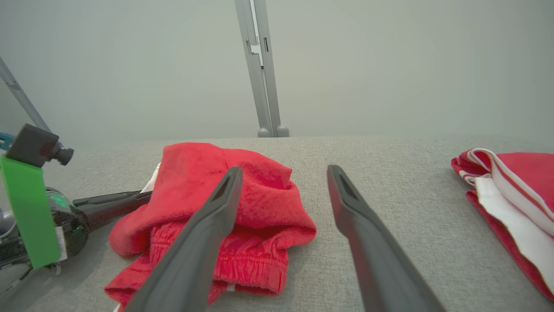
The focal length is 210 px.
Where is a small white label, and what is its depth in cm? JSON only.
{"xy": [58, 228], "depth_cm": 17.0}
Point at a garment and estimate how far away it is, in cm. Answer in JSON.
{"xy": [274, 223], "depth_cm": 15.2}
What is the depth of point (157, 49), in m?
0.634
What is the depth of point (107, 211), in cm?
22.3
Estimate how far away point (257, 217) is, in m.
0.147
